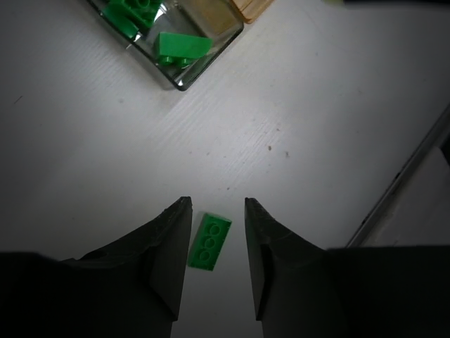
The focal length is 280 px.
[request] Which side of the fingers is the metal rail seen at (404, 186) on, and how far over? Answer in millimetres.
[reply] Should be 296 mm to the right.
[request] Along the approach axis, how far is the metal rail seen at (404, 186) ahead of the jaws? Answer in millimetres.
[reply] About 180 mm.
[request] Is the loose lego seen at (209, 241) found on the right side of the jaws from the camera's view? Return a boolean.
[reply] False
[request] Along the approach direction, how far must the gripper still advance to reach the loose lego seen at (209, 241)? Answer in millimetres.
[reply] Roughly 58 mm ahead of the tips.
